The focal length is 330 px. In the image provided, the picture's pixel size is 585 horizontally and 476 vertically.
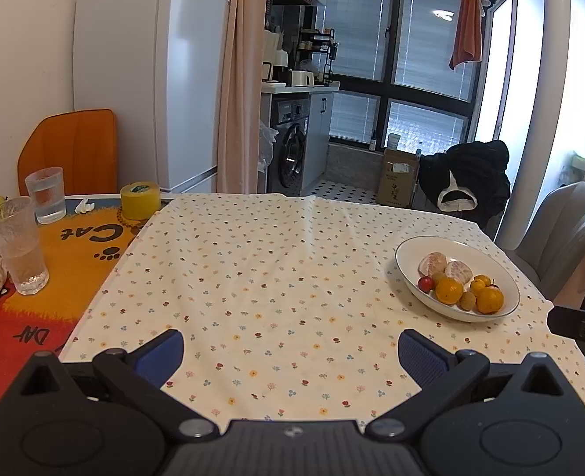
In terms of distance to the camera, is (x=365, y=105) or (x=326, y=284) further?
(x=365, y=105)

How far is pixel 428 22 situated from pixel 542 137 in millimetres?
1832

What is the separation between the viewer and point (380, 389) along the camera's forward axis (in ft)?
0.965

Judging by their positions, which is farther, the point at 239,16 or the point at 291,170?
the point at 291,170

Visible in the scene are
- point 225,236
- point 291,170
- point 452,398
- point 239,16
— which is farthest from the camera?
point 291,170

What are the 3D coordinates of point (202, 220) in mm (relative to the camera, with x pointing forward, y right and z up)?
(569, -161, 33)

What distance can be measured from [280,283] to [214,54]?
3.461ft

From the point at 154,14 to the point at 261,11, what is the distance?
534 millimetres

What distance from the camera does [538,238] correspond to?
111.5 cm

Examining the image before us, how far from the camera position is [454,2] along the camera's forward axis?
201.2 cm

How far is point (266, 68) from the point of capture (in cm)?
170.8

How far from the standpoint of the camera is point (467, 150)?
1275 mm

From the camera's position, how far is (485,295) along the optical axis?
0.393m

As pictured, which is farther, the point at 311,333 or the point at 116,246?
the point at 116,246

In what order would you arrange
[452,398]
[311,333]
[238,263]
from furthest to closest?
[238,263], [311,333], [452,398]

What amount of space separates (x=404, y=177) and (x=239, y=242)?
227.7 cm

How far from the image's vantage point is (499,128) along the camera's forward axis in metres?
1.685

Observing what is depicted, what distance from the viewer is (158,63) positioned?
0.881m

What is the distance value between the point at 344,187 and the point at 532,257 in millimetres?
1961

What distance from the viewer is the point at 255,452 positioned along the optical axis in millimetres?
50

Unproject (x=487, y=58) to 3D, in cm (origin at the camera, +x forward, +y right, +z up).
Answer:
(198.4, 155.2, 145.8)

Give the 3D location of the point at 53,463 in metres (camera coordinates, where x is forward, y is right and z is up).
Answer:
(0.037, -0.045, -0.041)

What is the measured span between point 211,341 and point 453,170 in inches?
50.35
